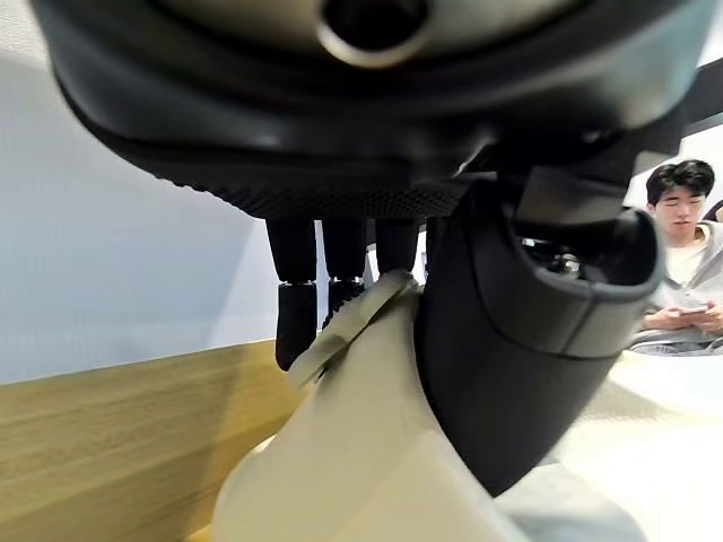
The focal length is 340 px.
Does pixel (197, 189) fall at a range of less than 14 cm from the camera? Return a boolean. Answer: true
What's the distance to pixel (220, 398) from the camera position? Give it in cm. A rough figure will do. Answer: The camera is 17 cm from pixel (220, 398).
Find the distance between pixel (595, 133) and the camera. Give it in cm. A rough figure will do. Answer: Maybe 5 cm.
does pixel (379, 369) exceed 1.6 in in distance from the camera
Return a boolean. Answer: true
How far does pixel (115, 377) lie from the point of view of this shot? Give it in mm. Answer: I'd say 147 mm.
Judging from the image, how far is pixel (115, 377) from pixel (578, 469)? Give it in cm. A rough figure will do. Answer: I'd say 20 cm.
